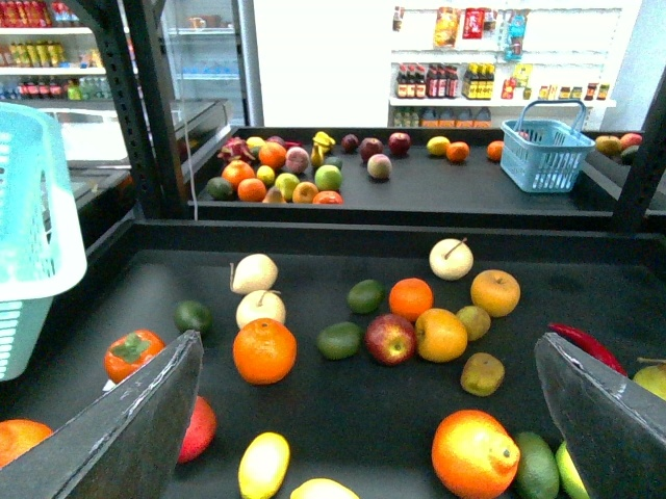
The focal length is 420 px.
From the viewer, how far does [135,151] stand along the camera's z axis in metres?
0.91

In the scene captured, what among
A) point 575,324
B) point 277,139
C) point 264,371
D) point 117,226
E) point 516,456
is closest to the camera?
point 516,456

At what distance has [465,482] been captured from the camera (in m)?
0.47

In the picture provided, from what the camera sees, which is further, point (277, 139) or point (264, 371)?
point (277, 139)

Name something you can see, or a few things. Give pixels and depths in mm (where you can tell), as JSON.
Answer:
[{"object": "black shelf", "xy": [343, 411], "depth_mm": 610}, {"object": "red apple", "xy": [390, 339], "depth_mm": 666}, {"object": "persimmon", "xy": [133, 353], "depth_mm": 610}, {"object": "lemon", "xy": [263, 466], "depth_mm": 491}, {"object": "red chili", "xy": [583, 343]}]

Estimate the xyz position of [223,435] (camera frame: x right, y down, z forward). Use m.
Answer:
(-0.154, 0.253, 0.576)

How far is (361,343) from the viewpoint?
72.5cm

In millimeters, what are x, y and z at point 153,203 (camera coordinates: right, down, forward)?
(-428, -122, 983)

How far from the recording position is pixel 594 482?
8.1 cm

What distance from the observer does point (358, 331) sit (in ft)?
2.31

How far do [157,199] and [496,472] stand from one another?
2.917ft

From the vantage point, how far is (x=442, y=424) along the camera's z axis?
1.716 ft

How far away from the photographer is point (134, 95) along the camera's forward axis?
2.815 ft

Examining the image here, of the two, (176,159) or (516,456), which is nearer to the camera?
(516,456)

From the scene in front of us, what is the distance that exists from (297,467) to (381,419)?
13.6 centimetres

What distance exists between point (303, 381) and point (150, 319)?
0.34m

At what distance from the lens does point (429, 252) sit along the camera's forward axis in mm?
982

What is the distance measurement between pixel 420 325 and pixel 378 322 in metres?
0.07
